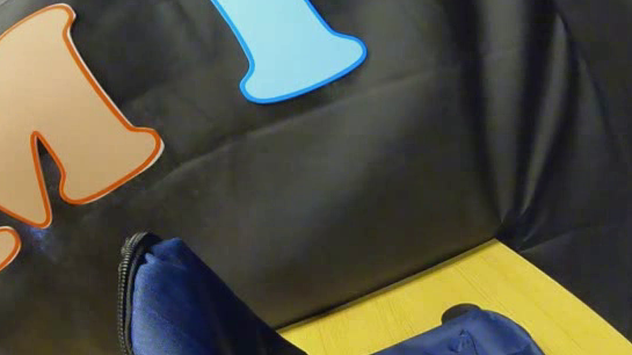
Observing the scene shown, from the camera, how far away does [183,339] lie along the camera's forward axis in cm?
9.9

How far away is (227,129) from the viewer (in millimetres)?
412

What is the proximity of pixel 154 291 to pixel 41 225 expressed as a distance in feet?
1.310

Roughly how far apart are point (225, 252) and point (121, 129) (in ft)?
0.710

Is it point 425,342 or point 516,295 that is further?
point 516,295

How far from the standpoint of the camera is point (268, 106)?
0.416 meters

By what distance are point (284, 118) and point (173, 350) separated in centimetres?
35.5

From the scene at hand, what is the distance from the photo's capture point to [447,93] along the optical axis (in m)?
0.456

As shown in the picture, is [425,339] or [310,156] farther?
[310,156]

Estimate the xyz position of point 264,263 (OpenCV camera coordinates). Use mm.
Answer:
(-66, 126, 465)

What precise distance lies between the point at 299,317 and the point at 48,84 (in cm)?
49.3

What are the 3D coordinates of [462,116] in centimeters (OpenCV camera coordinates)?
(19.5, -10.1, 47.1)

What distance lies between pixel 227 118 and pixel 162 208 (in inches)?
5.64

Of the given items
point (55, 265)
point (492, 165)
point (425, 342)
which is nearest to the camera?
point (425, 342)

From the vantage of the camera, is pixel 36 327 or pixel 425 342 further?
pixel 36 327

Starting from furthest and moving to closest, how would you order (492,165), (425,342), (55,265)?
(492,165) > (55,265) > (425,342)

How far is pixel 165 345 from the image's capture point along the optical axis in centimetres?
9.6

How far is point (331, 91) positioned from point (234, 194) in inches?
7.04

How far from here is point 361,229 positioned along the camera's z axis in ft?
1.586

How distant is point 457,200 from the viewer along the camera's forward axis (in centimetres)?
50.5

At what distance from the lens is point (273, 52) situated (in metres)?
0.401

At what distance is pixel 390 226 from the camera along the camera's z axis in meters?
0.492

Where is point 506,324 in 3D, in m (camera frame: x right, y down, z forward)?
(0.193, 0.146, 0.305)
